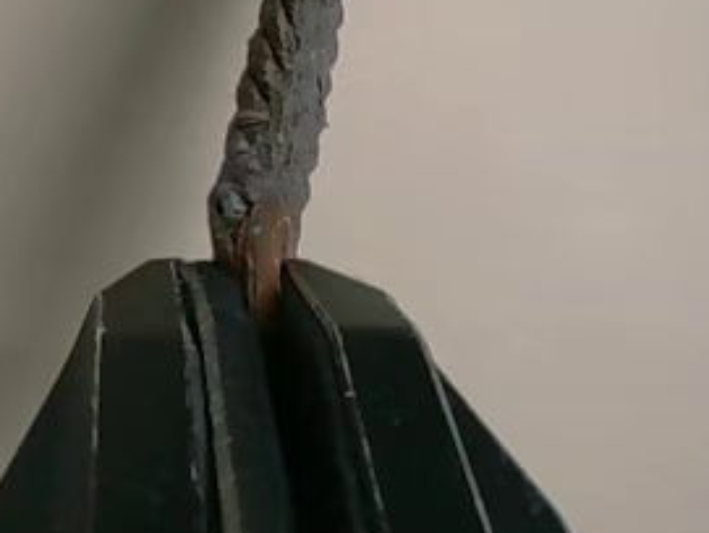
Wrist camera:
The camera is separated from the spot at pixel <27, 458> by 7 cm.
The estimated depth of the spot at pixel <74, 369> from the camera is 7 cm.
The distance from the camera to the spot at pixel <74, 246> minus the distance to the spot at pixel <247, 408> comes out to 6 cm.
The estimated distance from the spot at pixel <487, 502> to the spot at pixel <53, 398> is 3 cm.
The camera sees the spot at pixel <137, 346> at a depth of 7 cm.
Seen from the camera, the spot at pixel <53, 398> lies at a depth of 7 cm.
